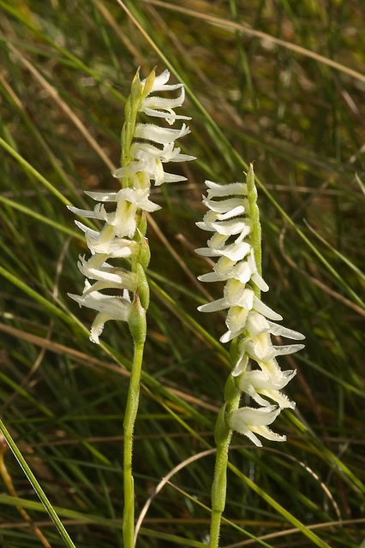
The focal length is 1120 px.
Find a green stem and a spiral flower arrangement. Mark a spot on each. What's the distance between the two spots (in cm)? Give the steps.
Green stem: pixel (129, 446), depth: about 18.3 cm
Spiral flower arrangement: pixel (245, 307), depth: about 17.7 cm
Difference in the image plane: about 3.0 cm
Depth difference = 18.3 - 17.7 = 0.6 cm
Distance = sqrt(difference in the image plane^2 + depth difference^2) = sqrt(3.0^2 + 0.6^2) = 3.1 cm
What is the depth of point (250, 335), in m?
0.182
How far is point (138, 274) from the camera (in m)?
0.186
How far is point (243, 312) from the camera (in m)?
0.179
